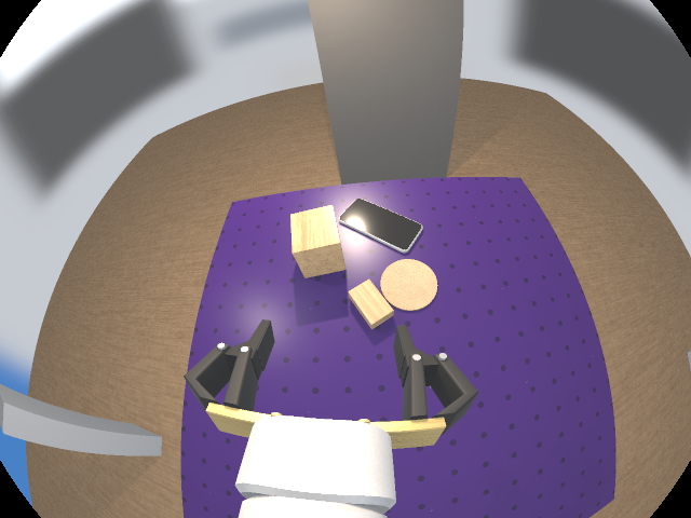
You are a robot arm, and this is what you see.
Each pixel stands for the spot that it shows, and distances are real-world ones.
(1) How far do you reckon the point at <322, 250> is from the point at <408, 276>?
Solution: 152 mm
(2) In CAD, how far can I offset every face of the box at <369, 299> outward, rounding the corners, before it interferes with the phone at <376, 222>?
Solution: 86 mm
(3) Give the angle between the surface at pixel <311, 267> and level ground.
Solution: 90 degrees
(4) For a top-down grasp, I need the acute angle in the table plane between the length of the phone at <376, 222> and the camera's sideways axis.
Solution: 37 degrees
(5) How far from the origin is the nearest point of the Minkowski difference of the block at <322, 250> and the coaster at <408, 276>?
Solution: 64 mm
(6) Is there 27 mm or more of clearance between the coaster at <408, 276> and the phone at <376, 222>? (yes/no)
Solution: No
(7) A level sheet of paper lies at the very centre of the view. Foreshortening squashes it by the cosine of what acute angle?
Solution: 35 degrees
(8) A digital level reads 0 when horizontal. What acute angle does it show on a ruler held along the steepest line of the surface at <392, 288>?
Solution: 0 degrees
